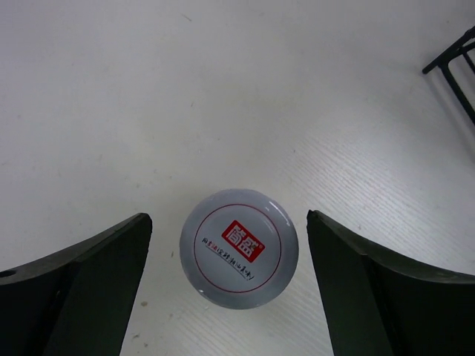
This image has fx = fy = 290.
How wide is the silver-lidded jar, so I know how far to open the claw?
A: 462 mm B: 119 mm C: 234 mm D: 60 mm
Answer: D
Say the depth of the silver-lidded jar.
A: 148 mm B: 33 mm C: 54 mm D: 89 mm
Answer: A
